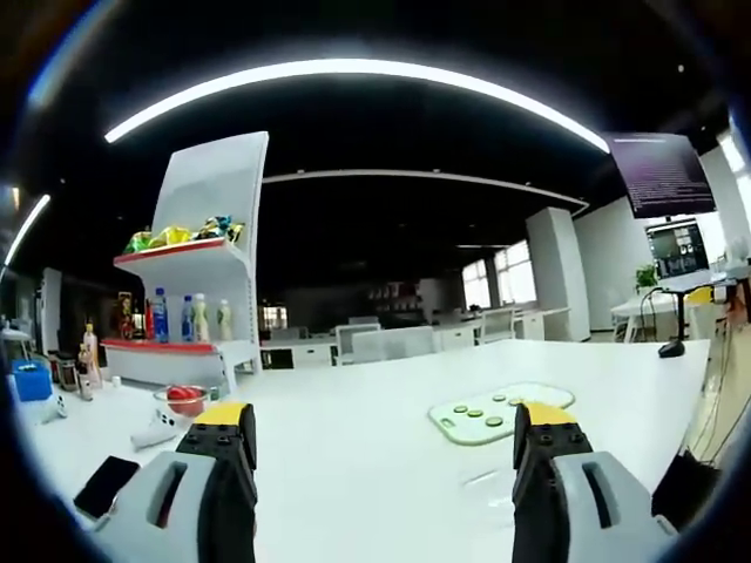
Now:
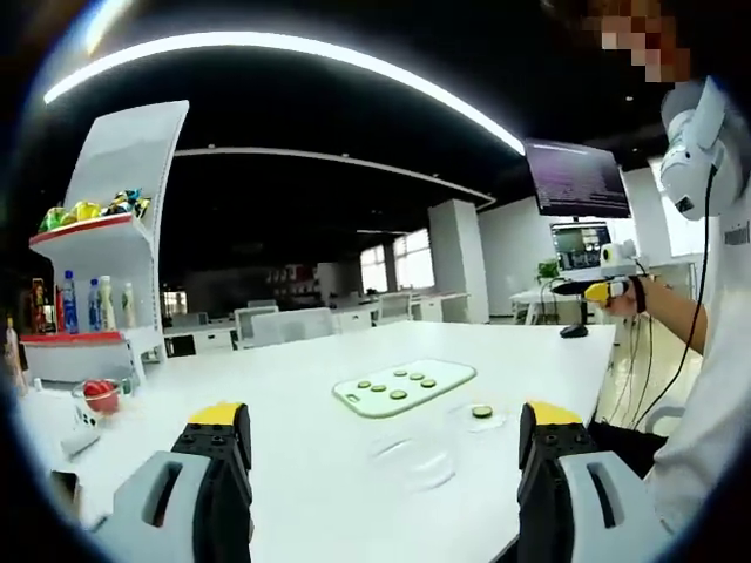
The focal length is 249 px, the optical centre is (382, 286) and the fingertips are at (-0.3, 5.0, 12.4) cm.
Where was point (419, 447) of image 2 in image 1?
[507, 480]
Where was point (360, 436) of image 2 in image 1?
[450, 464]
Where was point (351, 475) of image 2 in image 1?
[432, 504]
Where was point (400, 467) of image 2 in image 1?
[487, 498]
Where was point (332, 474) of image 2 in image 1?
[412, 501]
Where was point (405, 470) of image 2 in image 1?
[491, 502]
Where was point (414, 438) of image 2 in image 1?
[506, 468]
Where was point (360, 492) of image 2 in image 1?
[437, 522]
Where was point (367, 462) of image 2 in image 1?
[453, 490]
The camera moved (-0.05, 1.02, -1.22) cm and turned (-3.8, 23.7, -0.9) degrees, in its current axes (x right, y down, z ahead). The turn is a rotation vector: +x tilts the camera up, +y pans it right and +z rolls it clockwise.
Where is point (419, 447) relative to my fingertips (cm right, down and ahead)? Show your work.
In image 1: (507, 480)
Lens distortion: too large to triangulate
Estimated depth: about 26.7 cm
Right of the camera: about 4.7 cm
Down from the camera: about 20.7 cm
Offset = (right, down, depth) - fingertips = (4.7, 20.7, 26.7) - (-0.3, 5.0, 12.4) = (5.0, 15.7, 14.3) cm
Between the fingers? no
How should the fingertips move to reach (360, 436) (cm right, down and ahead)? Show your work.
In image 1: (450, 464)
Lens distortion: too large to triangulate
Estimated depth: about 30.8 cm
Right of the camera: about -3.1 cm
Down from the camera: about 21.6 cm
Offset = (right, down, depth) - fingertips = (-3.1, 21.6, 30.8) - (-0.3, 5.0, 12.4) = (-2.8, 16.6, 18.4) cm
Between the fingers? no
